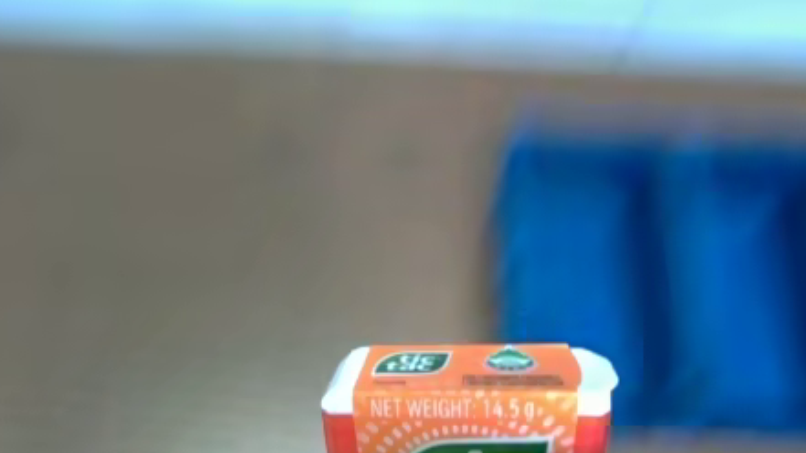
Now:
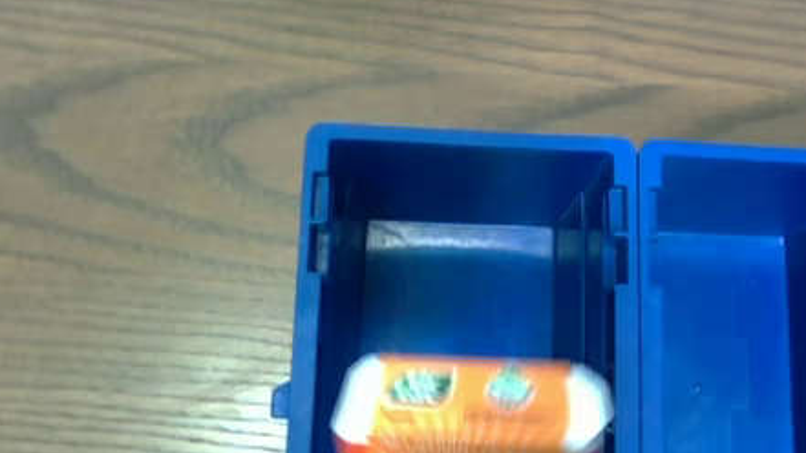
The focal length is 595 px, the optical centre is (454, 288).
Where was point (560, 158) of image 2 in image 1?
[626, 150]
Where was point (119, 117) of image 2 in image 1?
[334, 151]
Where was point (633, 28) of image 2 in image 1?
[646, 99]
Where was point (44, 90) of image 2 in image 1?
[286, 135]
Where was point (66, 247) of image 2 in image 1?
[304, 226]
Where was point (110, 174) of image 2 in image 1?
[330, 183]
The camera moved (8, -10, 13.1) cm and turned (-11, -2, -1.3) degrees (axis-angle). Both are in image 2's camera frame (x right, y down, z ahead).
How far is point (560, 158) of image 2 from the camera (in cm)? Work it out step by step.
Match in image 1: (626, 150)
Lens distortion: small
Corrected for the turn = (626, 150) rotated by (11, 2, 1.3) degrees = (666, 25)
Shift in y = 25 − 158 = -133 px
Pixels from centre = 25 − 288 = -263 px
Depth = (focal length × move down − pixels from centre × move ahead) / shift = (595 × (-10) − (-263) × 13.1) / (-133) = (-5950 − (-3445.3)) / (-133) = -2504.7 / (-133) = 18.8 cm
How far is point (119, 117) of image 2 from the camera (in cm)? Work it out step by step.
Match in image 1: (334, 151)
Lens distortion: small
Corrected for the turn = (334, 151) rotated by (11, 2, 1.3) degrees = (353, 22)
Shift in x = 353 − 119 = 234 px
Pixels from centre = 353 − 454 = -101 px
Depth = (focal length × move right − pixels from centre × move ahead) / shift = (595 × 8 − (-101) × 13.1) / 234 = (4760 − (-1323.1)) / 234 = 6083.1 / 234 = 26.0 cm
